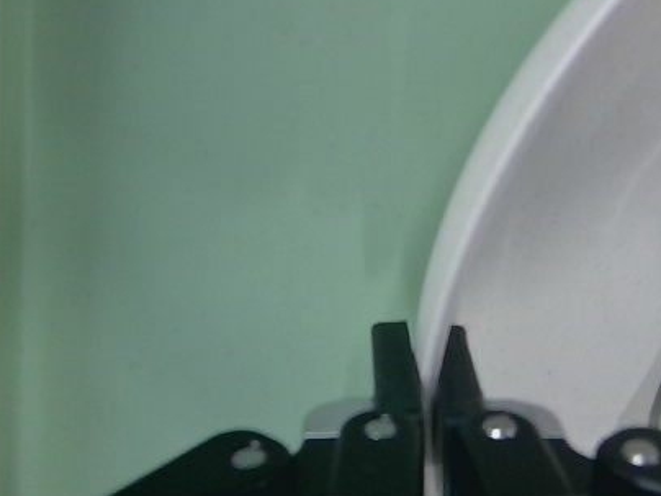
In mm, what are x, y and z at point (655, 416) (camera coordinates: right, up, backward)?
(87, -45, -205)

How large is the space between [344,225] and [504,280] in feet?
0.13

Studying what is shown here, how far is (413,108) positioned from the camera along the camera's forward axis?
17.4 cm

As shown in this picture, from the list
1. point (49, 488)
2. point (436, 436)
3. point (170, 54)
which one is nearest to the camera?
point (436, 436)

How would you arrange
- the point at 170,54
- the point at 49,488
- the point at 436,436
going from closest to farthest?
the point at 436,436 < the point at 170,54 < the point at 49,488

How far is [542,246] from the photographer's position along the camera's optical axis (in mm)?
159

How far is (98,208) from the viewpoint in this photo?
0.16 meters

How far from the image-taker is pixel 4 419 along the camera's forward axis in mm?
165

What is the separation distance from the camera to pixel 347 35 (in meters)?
0.16

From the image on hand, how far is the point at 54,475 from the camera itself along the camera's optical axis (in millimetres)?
174

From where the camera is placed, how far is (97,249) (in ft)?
0.52

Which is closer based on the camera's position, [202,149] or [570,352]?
[202,149]

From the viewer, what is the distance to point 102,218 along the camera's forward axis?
158mm

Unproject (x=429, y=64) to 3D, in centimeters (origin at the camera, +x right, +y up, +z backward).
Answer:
(2.3, 4.2, -17.2)

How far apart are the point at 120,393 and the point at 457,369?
0.08 metres

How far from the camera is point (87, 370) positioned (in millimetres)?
168

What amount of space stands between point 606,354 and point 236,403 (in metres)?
0.09

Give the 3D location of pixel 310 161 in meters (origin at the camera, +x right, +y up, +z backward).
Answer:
(-0.005, 0.019, -0.170)

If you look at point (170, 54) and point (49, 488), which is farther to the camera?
point (49, 488)

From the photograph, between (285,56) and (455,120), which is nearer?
(285,56)

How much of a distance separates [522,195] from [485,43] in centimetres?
4.6

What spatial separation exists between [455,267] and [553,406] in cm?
6.4

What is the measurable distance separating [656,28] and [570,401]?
0.09 m
